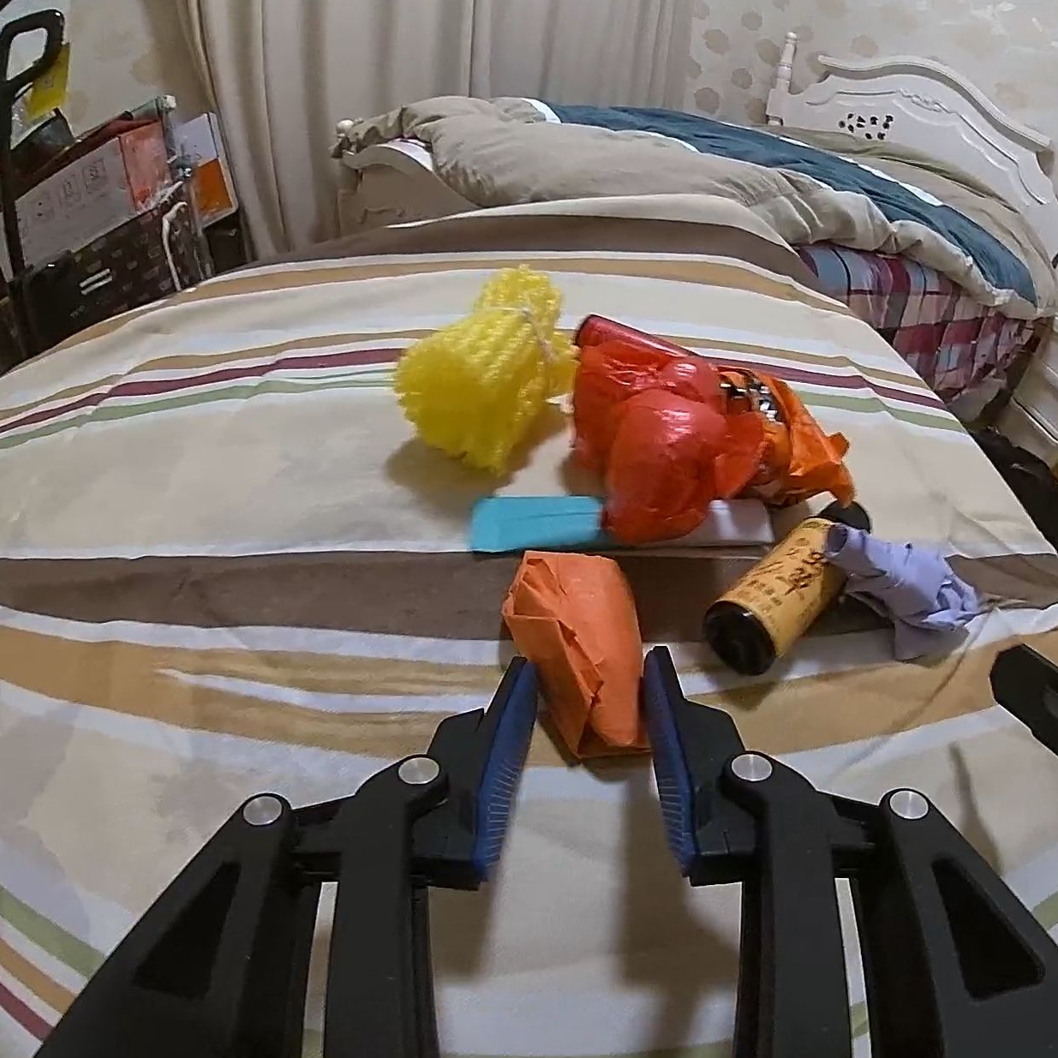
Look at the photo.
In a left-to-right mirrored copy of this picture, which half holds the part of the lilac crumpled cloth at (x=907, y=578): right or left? Left.
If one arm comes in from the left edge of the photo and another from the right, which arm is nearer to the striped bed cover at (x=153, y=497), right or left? Left.
